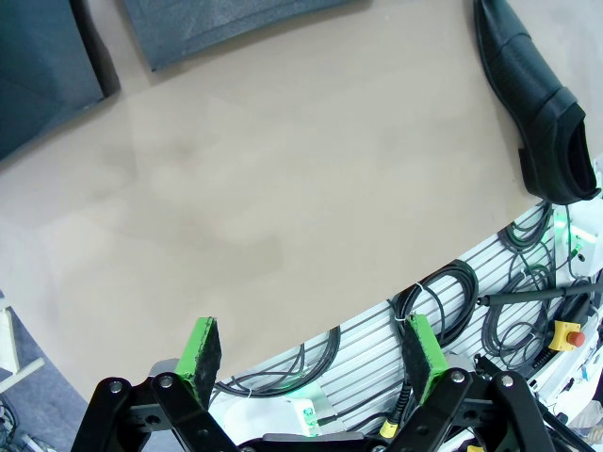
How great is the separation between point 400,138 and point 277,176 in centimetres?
12.9

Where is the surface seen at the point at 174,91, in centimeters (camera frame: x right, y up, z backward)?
(-10.9, 11.9, -26.3)

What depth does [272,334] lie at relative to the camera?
1.143 ft

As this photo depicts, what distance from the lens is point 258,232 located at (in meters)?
0.315

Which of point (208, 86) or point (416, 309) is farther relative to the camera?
point (416, 309)

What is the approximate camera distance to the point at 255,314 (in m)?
0.337

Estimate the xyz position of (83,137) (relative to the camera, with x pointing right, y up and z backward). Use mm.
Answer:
(-195, 82, -253)

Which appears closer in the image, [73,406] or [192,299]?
[192,299]

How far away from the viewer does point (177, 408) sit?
0.265 ft

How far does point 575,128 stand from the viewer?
0.260 meters

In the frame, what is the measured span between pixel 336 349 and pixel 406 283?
216mm

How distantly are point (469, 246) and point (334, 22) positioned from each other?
0.293m

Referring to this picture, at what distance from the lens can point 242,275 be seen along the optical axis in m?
0.323

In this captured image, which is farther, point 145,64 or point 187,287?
point 187,287

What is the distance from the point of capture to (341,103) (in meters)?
0.299

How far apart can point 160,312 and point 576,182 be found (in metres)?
0.474

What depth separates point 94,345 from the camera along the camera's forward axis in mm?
306
